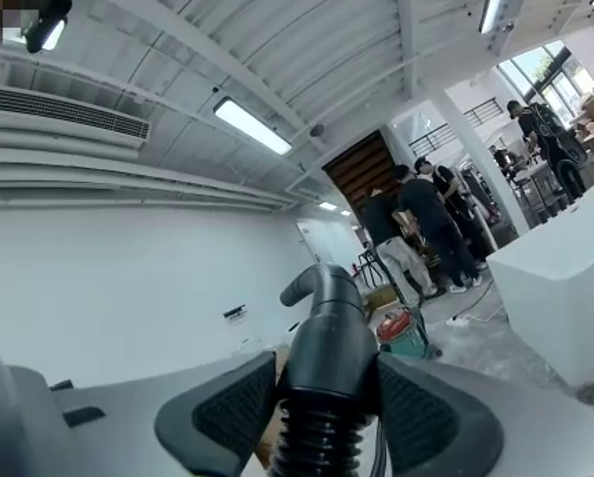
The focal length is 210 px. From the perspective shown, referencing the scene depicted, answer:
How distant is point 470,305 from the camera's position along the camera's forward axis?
153.1 centimetres

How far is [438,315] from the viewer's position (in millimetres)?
1763

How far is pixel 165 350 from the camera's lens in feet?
5.083

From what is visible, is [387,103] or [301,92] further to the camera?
[387,103]

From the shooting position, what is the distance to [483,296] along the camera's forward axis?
4.965ft

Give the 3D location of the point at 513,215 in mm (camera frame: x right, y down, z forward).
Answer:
(3051, -381, 2084)

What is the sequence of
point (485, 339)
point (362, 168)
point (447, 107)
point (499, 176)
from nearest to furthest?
point (485, 339) → point (499, 176) → point (447, 107) → point (362, 168)

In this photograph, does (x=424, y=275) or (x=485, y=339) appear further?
(x=424, y=275)

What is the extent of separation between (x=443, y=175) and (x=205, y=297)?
3.208 m

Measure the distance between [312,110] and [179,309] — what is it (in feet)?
9.136

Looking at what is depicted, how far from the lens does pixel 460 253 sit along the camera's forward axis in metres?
1.834

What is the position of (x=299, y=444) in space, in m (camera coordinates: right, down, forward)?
(-0.002, 0.094, 0.072)

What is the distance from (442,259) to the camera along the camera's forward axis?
1951mm

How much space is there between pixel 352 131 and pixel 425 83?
145.0cm

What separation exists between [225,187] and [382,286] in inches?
107.97

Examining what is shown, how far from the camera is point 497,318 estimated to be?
1.105 meters

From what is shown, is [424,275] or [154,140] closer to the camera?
[154,140]

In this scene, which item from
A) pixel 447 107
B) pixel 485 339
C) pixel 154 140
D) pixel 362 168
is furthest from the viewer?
pixel 362 168

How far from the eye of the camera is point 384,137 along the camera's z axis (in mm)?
3548

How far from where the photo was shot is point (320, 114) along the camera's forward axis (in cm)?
242.3

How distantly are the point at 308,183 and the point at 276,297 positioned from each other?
2.461 meters

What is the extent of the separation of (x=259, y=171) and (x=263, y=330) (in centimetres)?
239.2

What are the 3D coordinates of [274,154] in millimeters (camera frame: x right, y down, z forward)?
(-332, -1200, 2936)
